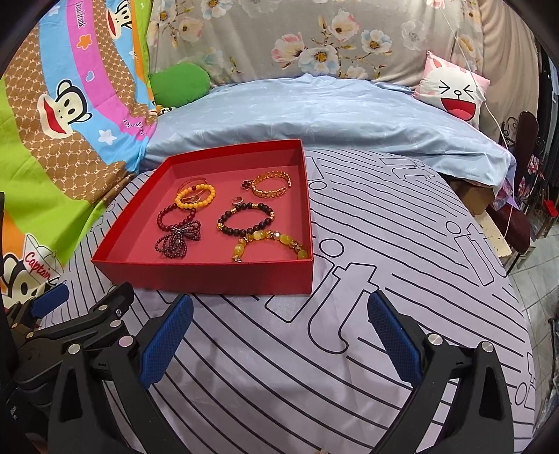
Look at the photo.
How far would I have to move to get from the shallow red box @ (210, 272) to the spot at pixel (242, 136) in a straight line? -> 38.9 cm
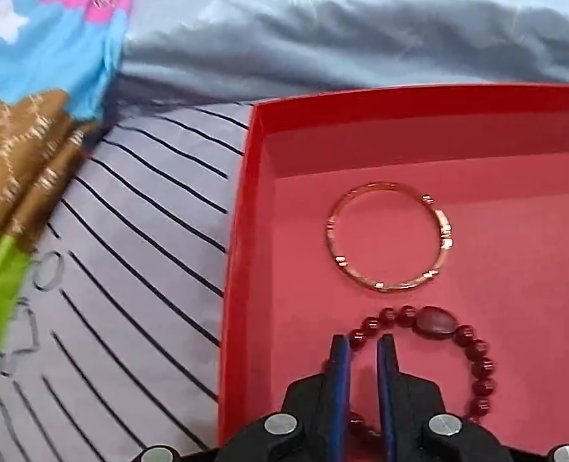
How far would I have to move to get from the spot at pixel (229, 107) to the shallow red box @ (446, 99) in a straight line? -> 15.0 cm
